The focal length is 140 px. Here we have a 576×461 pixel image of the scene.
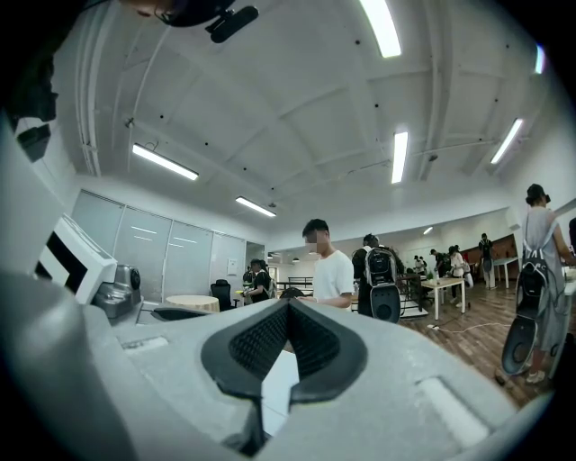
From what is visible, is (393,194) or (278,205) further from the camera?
(278,205)

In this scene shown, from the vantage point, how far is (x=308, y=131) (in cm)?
214.7

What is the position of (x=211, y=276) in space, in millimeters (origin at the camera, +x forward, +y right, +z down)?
(2993, -1957, 1160)

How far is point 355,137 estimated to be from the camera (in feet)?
7.060

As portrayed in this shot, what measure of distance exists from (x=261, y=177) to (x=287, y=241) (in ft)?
7.351

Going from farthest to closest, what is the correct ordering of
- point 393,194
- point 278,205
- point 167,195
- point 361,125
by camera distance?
point 278,205, point 393,194, point 167,195, point 361,125

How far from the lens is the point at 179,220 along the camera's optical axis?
8.422ft

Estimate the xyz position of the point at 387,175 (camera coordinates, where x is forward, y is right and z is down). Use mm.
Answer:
(2927, 2523, -1426)

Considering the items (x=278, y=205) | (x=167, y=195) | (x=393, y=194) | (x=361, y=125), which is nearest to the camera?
(x=361, y=125)

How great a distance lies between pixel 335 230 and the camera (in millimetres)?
3807

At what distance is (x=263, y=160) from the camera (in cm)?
283.6

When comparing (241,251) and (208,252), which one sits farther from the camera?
(241,251)

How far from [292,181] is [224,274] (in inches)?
121.65

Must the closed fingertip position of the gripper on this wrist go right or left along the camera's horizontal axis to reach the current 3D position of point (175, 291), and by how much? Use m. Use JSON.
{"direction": "left", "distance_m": 2.423}

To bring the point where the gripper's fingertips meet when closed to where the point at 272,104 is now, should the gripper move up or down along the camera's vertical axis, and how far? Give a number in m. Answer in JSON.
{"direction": "up", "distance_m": 2.008}

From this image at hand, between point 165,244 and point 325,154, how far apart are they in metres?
3.907

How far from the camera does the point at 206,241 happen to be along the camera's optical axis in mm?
3074

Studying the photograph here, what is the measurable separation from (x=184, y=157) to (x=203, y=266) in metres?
2.553

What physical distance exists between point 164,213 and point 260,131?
2628mm

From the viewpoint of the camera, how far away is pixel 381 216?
318.7 centimetres

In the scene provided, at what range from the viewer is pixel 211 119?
1759 mm

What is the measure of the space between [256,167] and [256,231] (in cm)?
219.1

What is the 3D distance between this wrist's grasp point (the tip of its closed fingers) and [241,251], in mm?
4141

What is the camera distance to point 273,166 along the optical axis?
299.4 cm

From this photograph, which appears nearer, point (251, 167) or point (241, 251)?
point (251, 167)

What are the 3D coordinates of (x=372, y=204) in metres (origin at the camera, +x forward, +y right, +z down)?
(3.371, 2.263, -0.698)

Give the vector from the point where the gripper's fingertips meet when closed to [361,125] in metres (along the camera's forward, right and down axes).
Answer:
(1.770, 1.266, -1.898)
